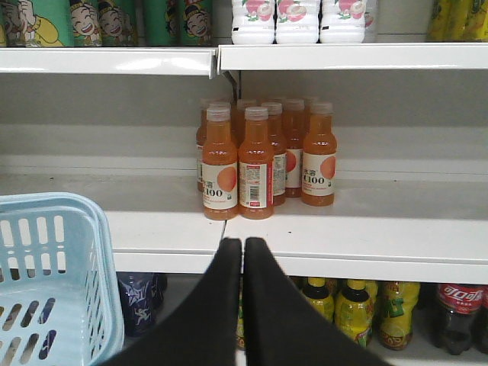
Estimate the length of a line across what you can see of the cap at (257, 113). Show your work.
True span ≈ 3.8 cm
Edge pixels: (245, 113), (268, 113)
Span in pixels = 268 - 245 = 23 px
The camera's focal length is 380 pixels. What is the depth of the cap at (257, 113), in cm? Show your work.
Depth = focal length · true span / span in pixels = 380 · 3.8 / 23 = 62.8 cm
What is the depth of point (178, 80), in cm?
83.7
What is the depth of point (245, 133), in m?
0.65
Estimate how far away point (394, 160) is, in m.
0.86
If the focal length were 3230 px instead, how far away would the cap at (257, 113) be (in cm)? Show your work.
Depth = focal length · true span / span in pixels = 3230 · 3.8 / 23 = 533.7 cm
